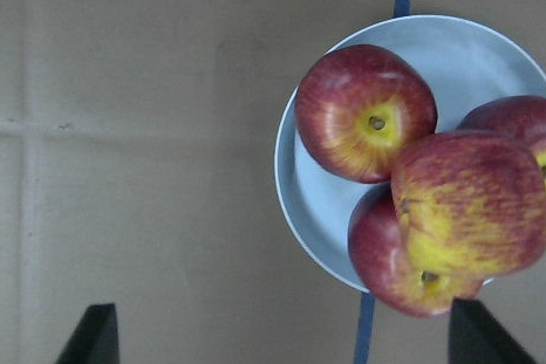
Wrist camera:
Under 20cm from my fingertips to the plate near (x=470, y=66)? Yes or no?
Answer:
no
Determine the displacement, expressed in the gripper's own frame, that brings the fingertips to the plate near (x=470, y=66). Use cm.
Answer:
right: 13.4 / up: 7.4 / forward: 19.4
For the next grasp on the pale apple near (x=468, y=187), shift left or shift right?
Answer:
right
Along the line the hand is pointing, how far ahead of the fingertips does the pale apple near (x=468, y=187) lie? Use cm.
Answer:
8.4
